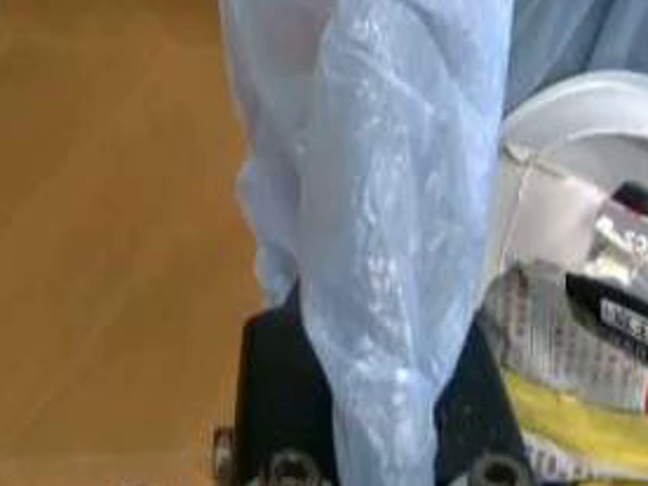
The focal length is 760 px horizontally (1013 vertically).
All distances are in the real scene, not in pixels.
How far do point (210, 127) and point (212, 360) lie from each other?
0.764 ft

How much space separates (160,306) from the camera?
35.03 inches

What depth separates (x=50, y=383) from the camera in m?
0.831

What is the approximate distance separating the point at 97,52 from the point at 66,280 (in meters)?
0.237

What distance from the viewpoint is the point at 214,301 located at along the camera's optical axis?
90.6 centimetres

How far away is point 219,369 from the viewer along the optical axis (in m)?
0.879

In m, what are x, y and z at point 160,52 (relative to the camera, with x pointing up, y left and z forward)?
(0.184, 0.211, 0.996)

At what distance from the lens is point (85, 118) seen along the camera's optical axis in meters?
0.942

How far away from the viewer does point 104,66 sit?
0.970 metres

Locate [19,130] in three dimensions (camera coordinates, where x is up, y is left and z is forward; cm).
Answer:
(10.2, 36.6, 91.6)

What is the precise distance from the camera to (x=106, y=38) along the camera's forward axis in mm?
985

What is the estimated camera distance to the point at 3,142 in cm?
90.6

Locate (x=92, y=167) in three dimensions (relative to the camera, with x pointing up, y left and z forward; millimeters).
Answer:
(68, 280, 924)

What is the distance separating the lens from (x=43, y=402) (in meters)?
0.823
